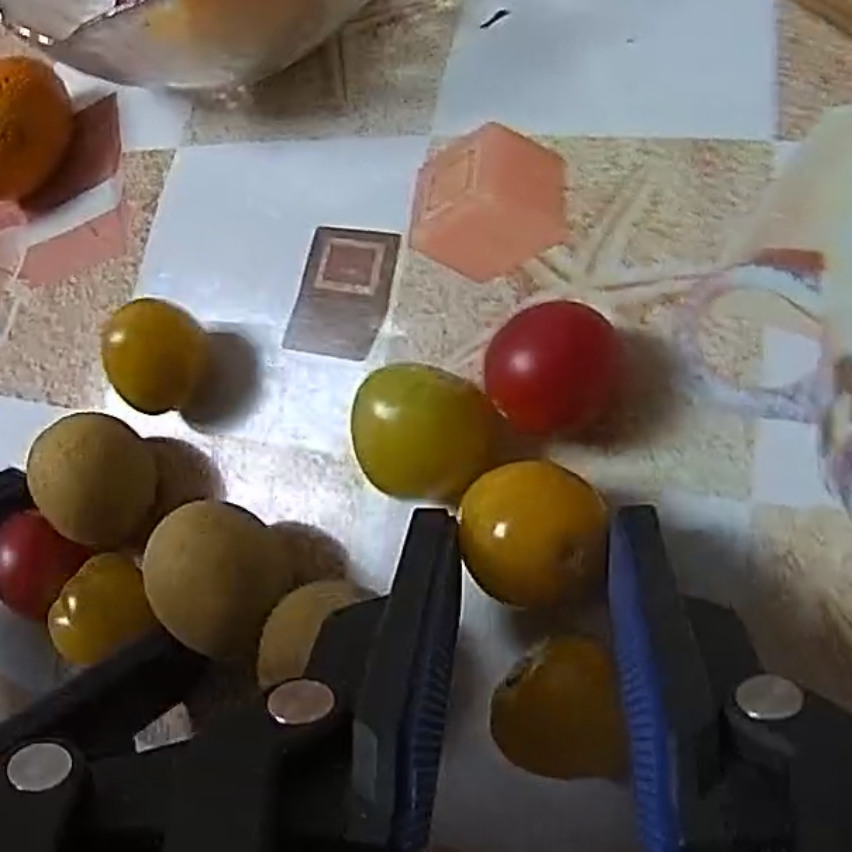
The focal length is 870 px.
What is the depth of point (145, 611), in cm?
13.7
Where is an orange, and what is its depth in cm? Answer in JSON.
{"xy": [4, 130], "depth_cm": 17.6}
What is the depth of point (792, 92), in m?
0.15
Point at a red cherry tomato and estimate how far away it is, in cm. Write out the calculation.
Location: (552, 365)
Edge pixels: (485, 367), (620, 367)
Apparent size = 620 - 485 = 135 px
Real size ~ 2.0 cm
Distance from the camera = focal length * real size / apparent size = 870 * 2.0 / 135 = 12.9 cm
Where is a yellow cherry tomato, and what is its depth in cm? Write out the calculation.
Location: (530, 524)
Edge pixels: (533, 461), (533, 607)
Apparent size = 607 - 461 = 146 px
Real size ~ 2.1 cm
Distance from the camera = focal length * real size / apparent size = 870 * 2.1 / 146 = 12.5 cm
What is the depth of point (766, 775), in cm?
7.2
